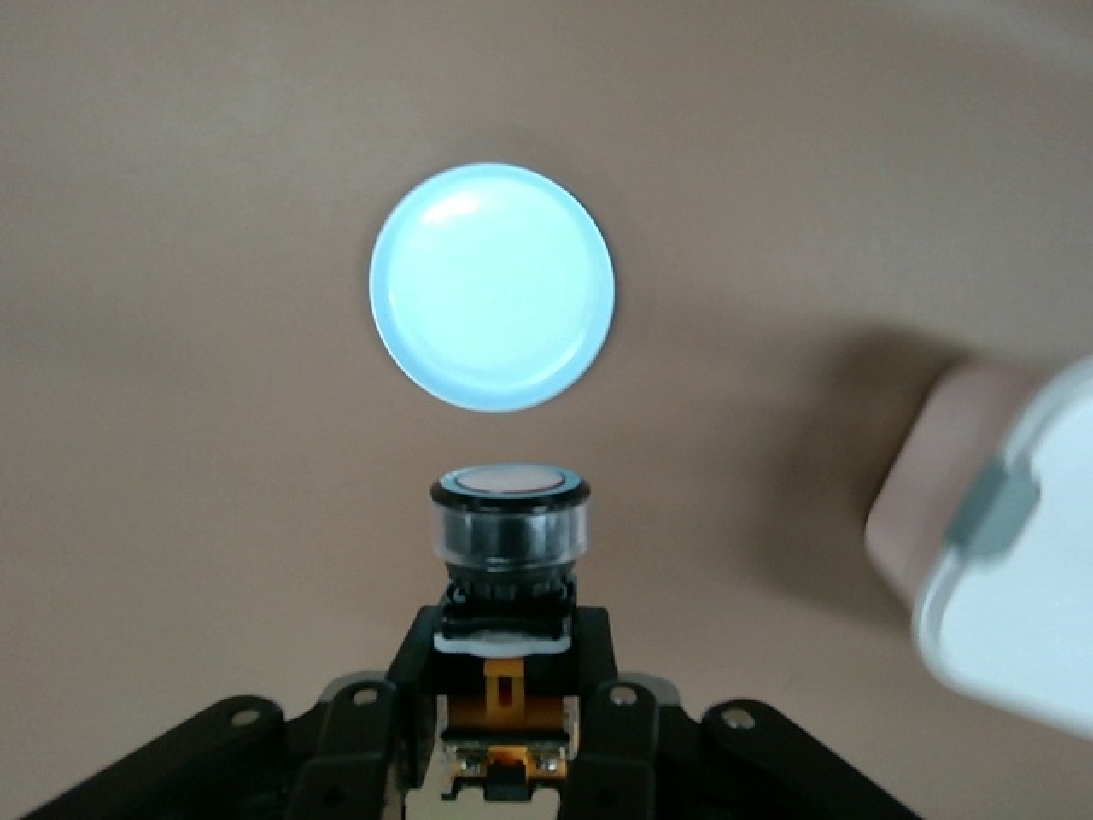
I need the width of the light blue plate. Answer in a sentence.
That'd be about 186 millimetres.
